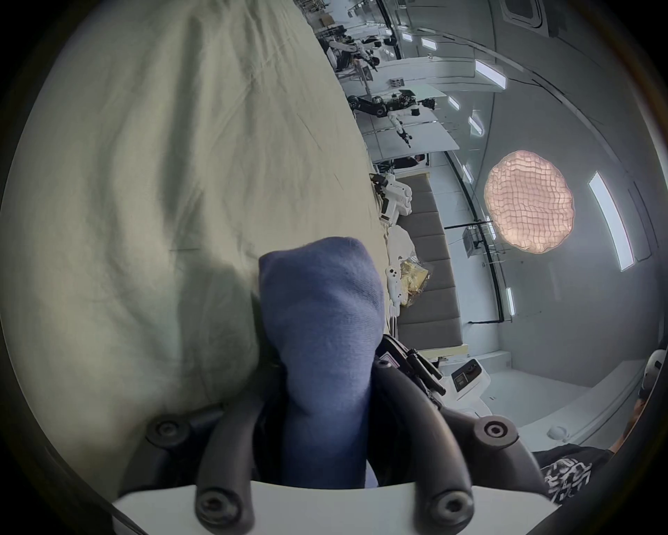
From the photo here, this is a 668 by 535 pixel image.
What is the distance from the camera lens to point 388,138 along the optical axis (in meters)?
2.778

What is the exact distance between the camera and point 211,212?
3.00 inches

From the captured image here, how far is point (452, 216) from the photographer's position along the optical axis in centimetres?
638.2

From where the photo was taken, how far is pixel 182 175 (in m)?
0.059

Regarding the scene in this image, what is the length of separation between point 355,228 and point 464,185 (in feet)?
27.366

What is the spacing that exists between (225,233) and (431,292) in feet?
3.488

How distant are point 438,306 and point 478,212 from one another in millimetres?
7105

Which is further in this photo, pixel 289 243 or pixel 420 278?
pixel 420 278

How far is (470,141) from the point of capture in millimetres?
5483

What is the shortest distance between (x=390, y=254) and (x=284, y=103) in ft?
2.811

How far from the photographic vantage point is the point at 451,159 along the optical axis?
6.637m

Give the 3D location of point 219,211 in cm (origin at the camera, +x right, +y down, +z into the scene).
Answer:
(-5.5, -2.7, 8.1)

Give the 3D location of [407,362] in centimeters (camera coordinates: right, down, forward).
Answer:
(7.8, 10.1, 18.6)

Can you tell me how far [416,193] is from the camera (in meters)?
1.164

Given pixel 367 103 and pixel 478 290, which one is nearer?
pixel 367 103

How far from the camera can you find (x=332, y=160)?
0.940 feet

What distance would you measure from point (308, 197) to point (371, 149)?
129.60 inches

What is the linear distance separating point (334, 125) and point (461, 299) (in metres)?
6.957

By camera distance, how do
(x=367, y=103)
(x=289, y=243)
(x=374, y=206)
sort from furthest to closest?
1. (x=367, y=103)
2. (x=374, y=206)
3. (x=289, y=243)

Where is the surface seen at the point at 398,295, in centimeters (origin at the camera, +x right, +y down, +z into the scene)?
(31.1, 13.3, 92.4)

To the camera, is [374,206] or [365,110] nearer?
[374,206]

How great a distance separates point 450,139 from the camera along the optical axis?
90.79 inches

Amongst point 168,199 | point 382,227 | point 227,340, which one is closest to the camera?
point 168,199
